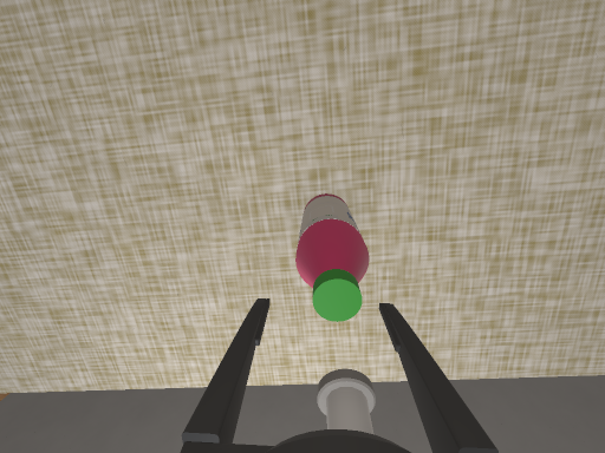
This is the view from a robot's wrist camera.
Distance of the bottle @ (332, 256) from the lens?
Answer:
Approximately 184 millimetres
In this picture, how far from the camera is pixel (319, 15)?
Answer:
Approximately 277 millimetres
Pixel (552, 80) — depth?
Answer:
Approximately 284 millimetres
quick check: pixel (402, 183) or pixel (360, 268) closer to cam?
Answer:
Pixel (360, 268)
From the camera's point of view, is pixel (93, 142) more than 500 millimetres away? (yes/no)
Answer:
No
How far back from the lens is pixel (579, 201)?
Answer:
Approximately 321 millimetres
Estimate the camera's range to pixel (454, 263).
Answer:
Approximately 353 millimetres
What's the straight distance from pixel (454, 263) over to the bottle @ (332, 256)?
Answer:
Approximately 248 millimetres
